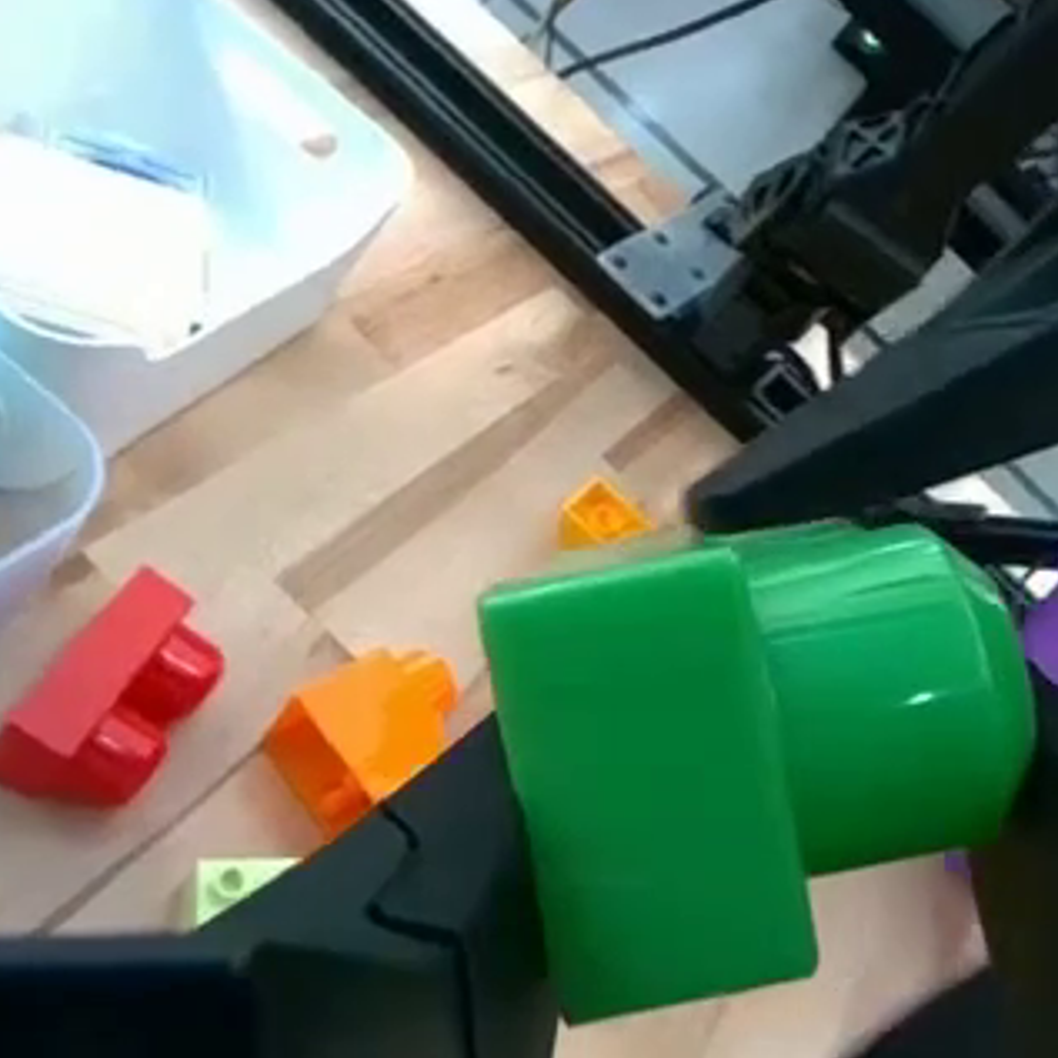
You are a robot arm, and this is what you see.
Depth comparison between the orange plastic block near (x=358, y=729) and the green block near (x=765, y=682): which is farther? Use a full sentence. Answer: In this photo, of the orange plastic block near (x=358, y=729) and the green block near (x=765, y=682), the more distant one is the orange plastic block.
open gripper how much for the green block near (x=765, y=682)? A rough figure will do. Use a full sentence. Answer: In reality, the green block near (x=765, y=682) is 4 cm wide.
